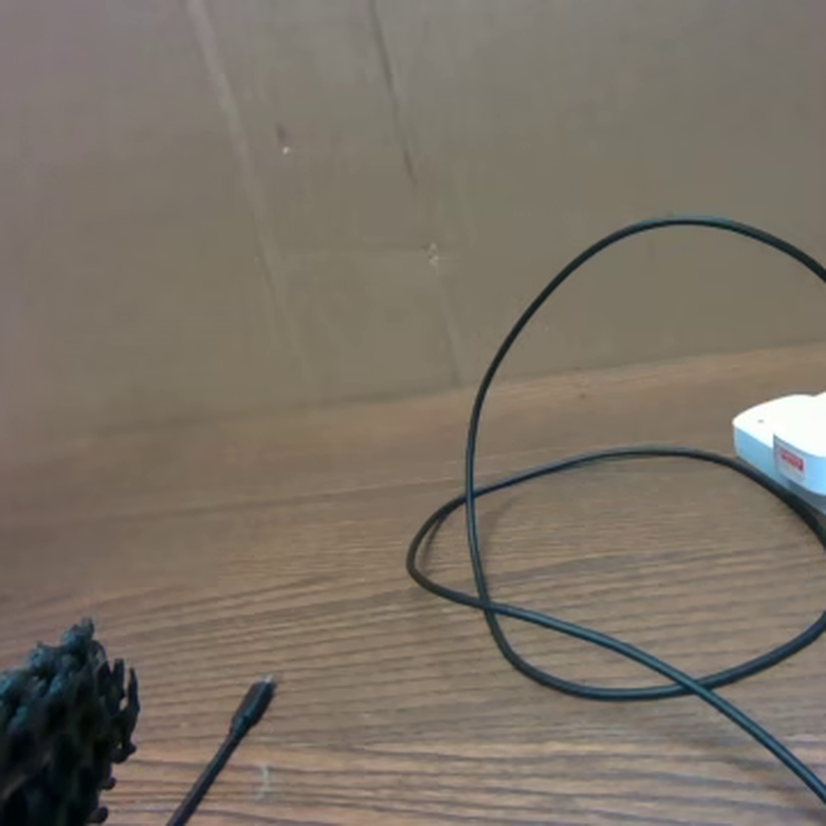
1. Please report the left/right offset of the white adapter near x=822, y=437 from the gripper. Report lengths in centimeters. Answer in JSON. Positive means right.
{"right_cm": 15.8}
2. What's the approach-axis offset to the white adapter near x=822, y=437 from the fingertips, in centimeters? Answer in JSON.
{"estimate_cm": 26.3}
